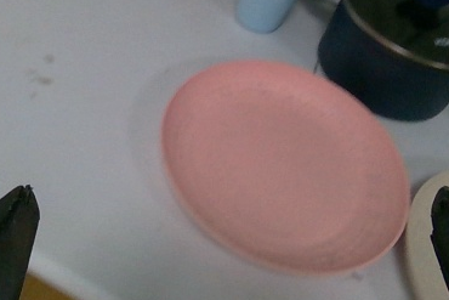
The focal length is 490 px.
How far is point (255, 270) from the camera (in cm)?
37.4
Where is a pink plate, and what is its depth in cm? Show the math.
Location: (284, 167)
Endpoints: (166, 108), (403, 227)
Size in pixels = sqrt((403 - 166)^2 + (227 - 108)^2) = 265 px
Real size ≈ 22.7 cm
Distance from the camera = focal length * real size / size in pixels = 490 * 22.7 / 265 = 42.0 cm
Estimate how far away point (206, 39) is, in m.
0.585
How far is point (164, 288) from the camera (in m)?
0.353
